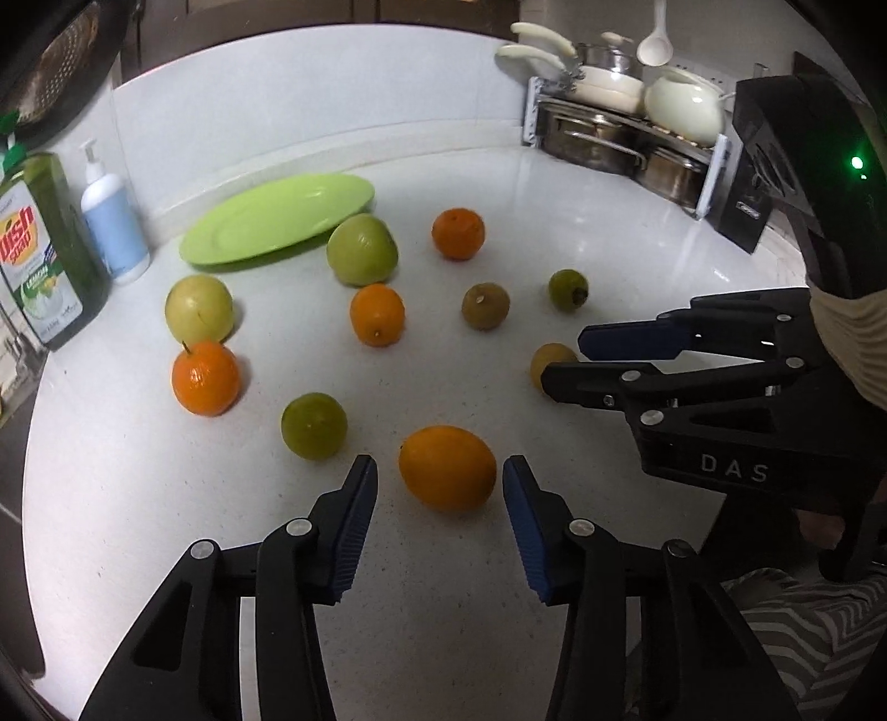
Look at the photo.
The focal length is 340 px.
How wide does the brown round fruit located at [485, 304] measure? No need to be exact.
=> For the brown round fruit located at [485, 304], the width is 27 millimetres.
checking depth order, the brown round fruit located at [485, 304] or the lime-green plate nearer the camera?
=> The brown round fruit located at [485, 304] and the lime-green plate differ in depth, and the closer of them is the brown round fruit.
